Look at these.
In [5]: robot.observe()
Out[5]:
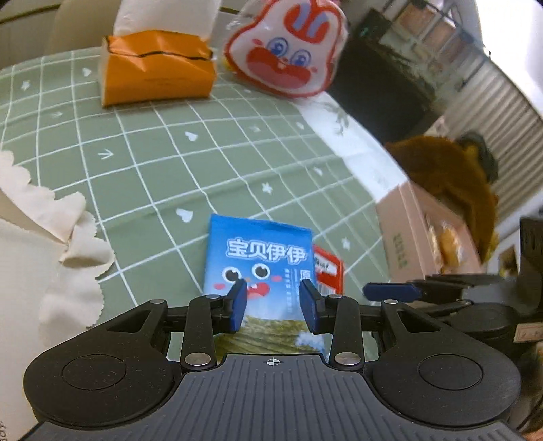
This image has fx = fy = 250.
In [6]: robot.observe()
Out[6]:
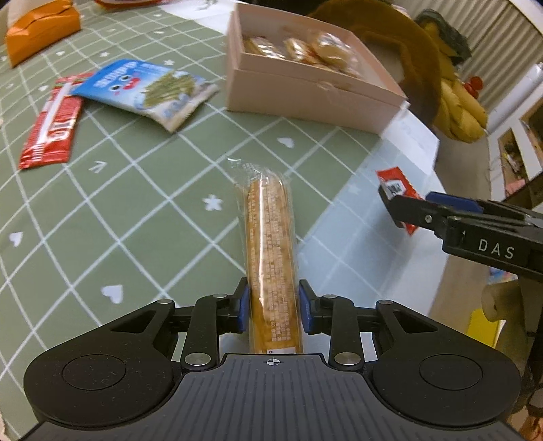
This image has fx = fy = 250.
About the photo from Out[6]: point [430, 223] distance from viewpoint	0.125 m
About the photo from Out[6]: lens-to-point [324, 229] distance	0.207 m
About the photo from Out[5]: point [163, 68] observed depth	0.234 m
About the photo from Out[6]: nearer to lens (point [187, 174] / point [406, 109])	point [187, 174]
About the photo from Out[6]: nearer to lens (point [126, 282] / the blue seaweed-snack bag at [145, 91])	point [126, 282]
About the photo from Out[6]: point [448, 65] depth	1.381 m
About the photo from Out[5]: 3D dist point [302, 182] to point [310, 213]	0.046 m
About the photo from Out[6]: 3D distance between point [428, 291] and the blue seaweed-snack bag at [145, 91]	0.338 m
